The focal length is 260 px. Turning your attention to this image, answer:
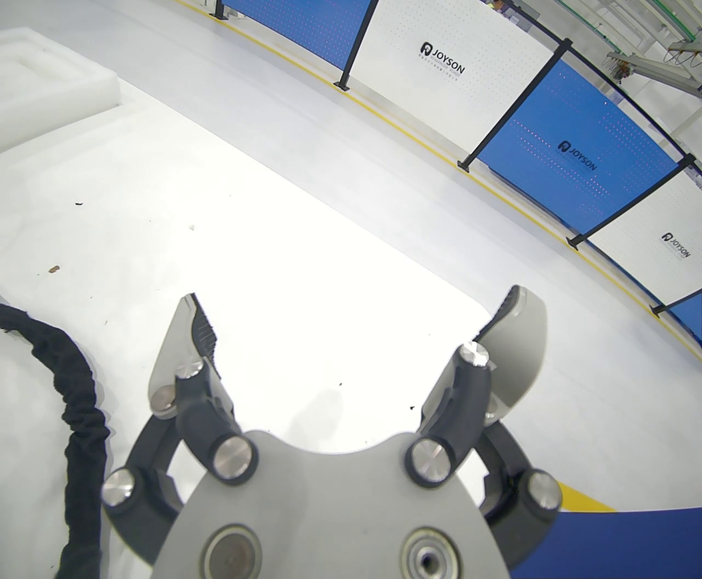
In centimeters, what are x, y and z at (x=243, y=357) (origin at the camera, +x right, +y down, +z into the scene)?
(-9.9, 8.0, 26.7)

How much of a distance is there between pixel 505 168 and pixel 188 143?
9.322 feet

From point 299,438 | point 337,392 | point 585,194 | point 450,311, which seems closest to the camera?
point 299,438

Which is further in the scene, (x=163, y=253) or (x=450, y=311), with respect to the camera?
(x=450, y=311)

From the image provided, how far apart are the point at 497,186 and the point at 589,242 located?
1213 millimetres

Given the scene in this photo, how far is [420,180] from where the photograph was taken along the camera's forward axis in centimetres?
203.7

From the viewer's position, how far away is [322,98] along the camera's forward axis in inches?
85.79

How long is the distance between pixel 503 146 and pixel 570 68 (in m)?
0.702

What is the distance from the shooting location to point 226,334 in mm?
273

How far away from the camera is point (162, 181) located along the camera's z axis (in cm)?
34.5

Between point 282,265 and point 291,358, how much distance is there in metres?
0.123

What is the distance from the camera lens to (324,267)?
0.374 meters

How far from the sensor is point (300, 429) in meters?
0.252

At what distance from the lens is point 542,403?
1.267m

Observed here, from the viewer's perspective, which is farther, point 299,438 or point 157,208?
point 157,208

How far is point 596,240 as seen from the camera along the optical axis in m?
2.526

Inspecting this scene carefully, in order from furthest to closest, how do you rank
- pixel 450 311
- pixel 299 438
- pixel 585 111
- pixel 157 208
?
pixel 585 111, pixel 450 311, pixel 157 208, pixel 299 438

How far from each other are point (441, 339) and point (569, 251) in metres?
2.973

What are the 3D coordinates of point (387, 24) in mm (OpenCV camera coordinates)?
(376, -2045, 2022)

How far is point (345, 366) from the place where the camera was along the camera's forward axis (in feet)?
1.007

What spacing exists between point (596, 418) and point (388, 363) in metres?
1.841

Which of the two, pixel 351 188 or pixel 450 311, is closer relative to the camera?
pixel 450 311

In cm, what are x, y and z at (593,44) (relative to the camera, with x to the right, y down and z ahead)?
(273.8, -253.3, 247.7)
